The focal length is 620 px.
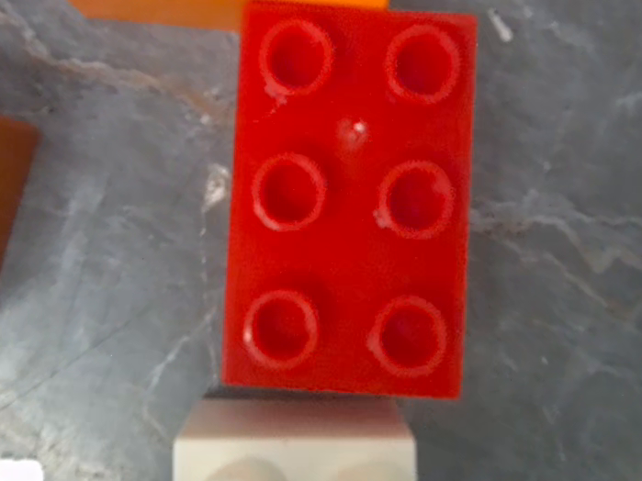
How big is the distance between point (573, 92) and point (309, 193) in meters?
0.050

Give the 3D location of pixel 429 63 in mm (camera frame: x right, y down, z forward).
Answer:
(14, -22, 81)

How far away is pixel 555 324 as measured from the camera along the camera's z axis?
0.103m

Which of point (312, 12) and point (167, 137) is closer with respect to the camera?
point (312, 12)

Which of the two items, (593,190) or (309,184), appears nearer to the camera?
(309,184)

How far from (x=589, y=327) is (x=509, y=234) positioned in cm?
1.9

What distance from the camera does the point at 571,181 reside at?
102 millimetres

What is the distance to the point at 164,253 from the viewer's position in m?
0.100

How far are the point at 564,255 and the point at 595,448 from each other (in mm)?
29

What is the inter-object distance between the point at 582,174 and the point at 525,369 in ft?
0.101

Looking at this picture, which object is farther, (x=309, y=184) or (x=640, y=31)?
(x=640, y=31)

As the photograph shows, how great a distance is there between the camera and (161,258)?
0.100 metres

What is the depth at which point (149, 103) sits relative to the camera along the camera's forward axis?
100mm

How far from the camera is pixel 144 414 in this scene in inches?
3.98

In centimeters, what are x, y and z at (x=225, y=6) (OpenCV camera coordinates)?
(-1.4, -3.2, 8.7)

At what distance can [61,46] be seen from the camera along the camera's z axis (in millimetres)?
99

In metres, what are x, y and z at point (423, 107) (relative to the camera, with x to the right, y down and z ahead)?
(0.013, -0.016, 0.081)

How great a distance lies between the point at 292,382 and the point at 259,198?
0.023m

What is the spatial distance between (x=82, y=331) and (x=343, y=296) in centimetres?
4.6

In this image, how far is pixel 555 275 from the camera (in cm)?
10.3

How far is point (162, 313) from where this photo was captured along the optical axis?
0.331 feet
